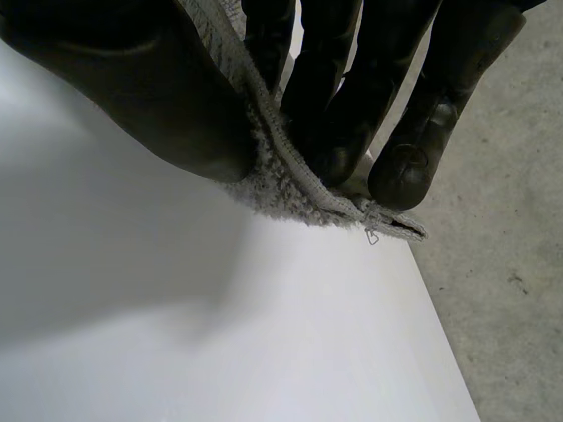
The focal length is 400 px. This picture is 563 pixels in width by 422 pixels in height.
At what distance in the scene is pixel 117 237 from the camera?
0.456ft

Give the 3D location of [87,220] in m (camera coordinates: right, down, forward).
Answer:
(-0.066, 0.003, 0.132)

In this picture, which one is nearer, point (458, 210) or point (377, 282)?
point (377, 282)

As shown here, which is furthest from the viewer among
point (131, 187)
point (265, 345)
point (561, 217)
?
point (561, 217)

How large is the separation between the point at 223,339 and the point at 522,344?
46.7cm

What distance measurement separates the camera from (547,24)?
46.2 cm

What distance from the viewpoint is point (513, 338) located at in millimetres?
487

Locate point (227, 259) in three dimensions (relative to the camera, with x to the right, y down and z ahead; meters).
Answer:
(-0.026, 0.023, 0.186)

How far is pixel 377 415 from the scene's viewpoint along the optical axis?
254mm

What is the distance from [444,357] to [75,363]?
464mm

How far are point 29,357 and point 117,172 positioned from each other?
72 mm

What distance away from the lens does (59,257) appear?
118 mm

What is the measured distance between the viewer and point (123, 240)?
141 millimetres

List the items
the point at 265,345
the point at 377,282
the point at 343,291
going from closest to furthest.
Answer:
the point at 265,345 → the point at 343,291 → the point at 377,282

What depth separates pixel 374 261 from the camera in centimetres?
38.9

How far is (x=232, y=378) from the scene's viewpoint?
0.159 metres

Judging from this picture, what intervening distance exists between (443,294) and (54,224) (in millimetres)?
509

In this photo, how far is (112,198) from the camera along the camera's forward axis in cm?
14.4

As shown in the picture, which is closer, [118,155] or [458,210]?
[118,155]

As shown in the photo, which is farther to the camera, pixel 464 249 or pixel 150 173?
pixel 464 249

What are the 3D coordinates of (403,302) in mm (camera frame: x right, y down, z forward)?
(128, 96, 412)

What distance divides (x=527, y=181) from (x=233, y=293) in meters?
0.443

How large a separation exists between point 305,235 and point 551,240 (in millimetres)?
361
